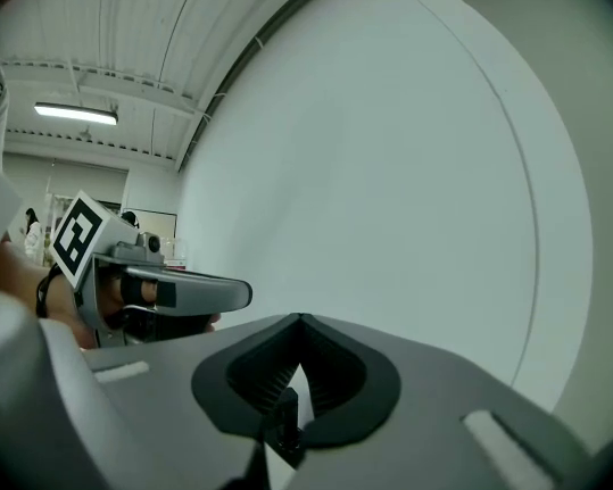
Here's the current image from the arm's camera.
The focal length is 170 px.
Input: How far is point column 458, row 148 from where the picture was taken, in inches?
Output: 7.2in
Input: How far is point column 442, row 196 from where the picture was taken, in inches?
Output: 8.1in
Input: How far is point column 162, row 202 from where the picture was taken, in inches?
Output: 108.5in
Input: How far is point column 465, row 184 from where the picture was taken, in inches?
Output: 7.1in
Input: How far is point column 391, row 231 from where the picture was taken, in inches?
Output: 10.4in
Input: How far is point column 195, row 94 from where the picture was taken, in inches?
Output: 53.4in
